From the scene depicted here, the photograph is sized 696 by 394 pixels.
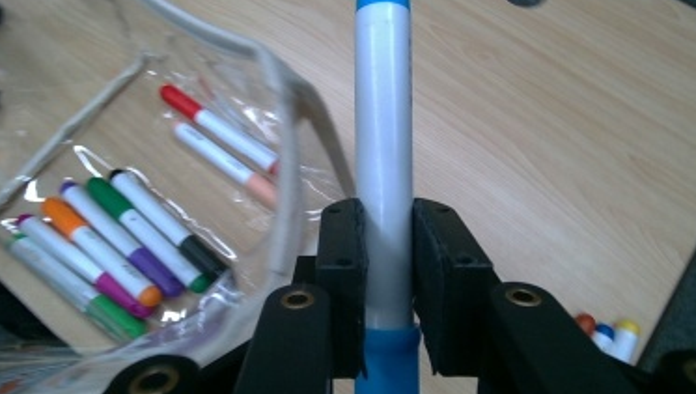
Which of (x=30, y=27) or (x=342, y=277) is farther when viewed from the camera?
(x=30, y=27)

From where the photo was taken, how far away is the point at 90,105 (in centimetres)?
35.9

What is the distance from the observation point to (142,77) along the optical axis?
1.232 feet

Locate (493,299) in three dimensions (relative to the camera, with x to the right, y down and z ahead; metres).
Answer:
(0.025, 0.018, 0.070)

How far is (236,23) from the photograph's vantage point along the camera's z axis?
39.9 centimetres

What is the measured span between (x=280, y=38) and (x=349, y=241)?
0.354 meters

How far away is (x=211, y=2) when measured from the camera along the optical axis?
1.338ft

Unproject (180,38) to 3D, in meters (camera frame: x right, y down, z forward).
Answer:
(-0.161, -0.152, 0.391)

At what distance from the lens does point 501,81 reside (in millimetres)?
380

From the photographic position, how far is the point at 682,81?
1.252 ft

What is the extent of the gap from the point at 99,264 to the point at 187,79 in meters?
0.179

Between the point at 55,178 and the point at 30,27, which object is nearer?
the point at 55,178

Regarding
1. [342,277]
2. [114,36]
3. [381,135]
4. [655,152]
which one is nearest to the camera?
[342,277]

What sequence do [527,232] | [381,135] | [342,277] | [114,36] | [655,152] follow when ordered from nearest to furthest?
[342,277] < [381,135] < [527,232] < [655,152] < [114,36]

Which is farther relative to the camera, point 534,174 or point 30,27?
point 30,27

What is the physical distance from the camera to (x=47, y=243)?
310mm

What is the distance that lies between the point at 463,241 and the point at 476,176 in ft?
0.918

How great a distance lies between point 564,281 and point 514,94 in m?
0.172

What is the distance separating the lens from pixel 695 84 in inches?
14.99

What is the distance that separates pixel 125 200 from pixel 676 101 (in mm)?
494

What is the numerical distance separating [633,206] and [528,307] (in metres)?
0.345

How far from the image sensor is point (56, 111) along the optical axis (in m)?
0.364

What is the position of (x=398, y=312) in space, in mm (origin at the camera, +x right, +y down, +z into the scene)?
(13, 29, 101)
